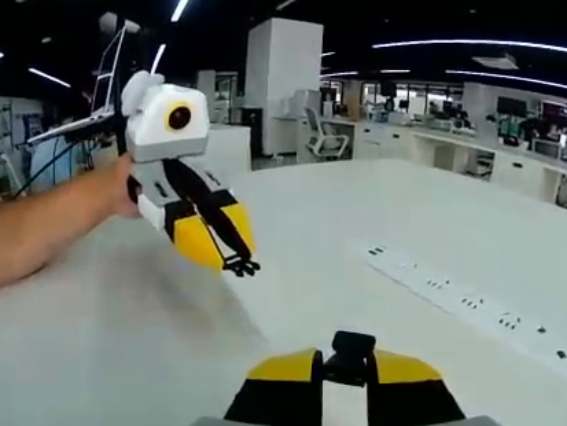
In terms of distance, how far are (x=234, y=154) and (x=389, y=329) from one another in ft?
6.531

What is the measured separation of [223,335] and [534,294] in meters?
0.302

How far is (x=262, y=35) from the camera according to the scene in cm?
434.8

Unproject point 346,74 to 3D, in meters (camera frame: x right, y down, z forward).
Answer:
(1.083, -2.630, 4.958)

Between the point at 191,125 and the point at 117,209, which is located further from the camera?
the point at 117,209

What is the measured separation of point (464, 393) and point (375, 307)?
109 mm

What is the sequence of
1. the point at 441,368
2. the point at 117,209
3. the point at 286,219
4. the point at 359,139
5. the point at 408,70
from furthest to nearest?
the point at 408,70
the point at 359,139
the point at 286,219
the point at 117,209
the point at 441,368

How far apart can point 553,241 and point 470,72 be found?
5.152 m

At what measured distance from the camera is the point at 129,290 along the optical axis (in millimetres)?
261

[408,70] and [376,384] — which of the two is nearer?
[376,384]

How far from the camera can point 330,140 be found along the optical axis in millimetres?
3171

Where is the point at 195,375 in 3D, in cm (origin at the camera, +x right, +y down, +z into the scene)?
(-6.5, 10.7, 16.8)

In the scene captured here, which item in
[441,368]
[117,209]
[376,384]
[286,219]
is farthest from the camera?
[286,219]

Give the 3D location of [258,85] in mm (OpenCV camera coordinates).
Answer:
(-498, -2163, 4645)

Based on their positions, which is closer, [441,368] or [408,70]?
[441,368]

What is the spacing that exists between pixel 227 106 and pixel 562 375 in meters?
5.748

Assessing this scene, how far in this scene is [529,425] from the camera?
0.089 metres

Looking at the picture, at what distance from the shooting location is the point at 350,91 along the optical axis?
466.7cm

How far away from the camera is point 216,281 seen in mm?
277

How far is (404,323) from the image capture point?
20.3 centimetres

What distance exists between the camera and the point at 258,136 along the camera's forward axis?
4773 mm

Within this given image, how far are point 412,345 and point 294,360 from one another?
0.421 feet

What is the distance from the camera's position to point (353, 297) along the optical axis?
0.242 meters
